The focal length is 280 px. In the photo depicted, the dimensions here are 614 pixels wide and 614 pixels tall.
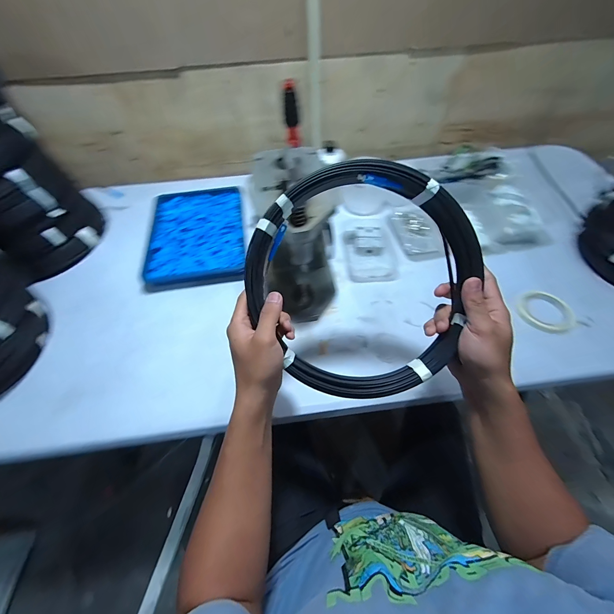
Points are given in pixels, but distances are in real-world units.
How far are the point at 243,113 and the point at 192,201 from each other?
1.067 ft

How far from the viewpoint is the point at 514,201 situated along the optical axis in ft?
2.282

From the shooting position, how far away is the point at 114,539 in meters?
0.959

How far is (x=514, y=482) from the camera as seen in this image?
12.96 inches

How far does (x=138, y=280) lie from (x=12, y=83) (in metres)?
0.601

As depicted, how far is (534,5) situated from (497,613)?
1.188m

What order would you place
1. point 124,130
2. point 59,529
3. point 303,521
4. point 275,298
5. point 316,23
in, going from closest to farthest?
point 275,298, point 303,521, point 316,23, point 124,130, point 59,529

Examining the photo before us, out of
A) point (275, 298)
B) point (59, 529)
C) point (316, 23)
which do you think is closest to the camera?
point (275, 298)

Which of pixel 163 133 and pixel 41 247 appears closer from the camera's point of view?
pixel 41 247

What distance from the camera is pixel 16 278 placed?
21.08 inches

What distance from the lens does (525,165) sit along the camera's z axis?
791 mm

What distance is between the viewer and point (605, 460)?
1008mm

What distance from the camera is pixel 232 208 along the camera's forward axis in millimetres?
744

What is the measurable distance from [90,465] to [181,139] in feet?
4.000

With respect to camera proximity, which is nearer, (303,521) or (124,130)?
(303,521)

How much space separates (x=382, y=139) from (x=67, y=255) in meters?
1.040

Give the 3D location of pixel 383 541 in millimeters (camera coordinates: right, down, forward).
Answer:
(85, 260, 310)

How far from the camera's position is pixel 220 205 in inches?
29.71

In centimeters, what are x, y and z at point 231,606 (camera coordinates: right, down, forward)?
(-7.3, 28.9, 26.9)

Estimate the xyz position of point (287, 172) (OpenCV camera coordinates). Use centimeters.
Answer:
(-2.9, -20.1, 41.8)

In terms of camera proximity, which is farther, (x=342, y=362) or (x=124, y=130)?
(x=124, y=130)

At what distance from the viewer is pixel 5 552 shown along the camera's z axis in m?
0.905

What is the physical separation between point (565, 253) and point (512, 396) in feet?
1.808
